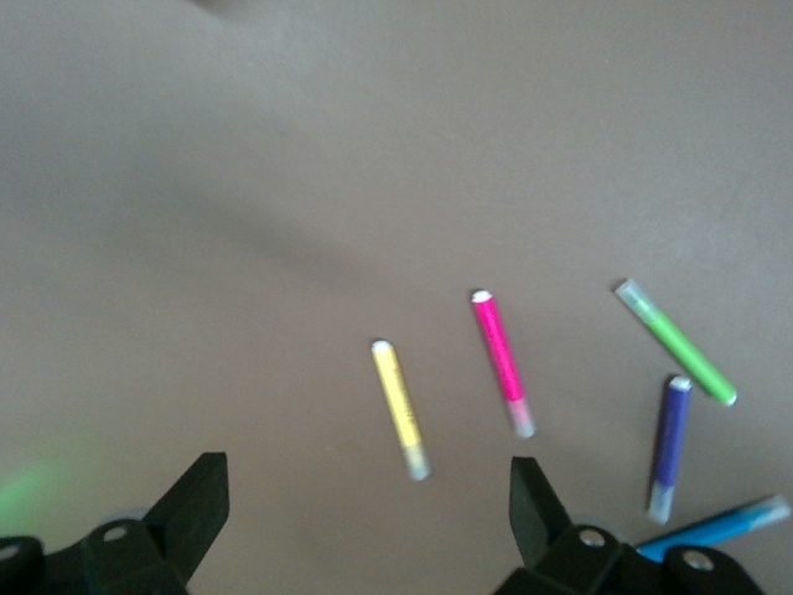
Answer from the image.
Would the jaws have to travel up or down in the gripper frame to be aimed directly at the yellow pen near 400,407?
Down.

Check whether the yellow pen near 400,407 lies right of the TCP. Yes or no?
yes

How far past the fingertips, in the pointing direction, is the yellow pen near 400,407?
Approximately 24.8 centimetres.

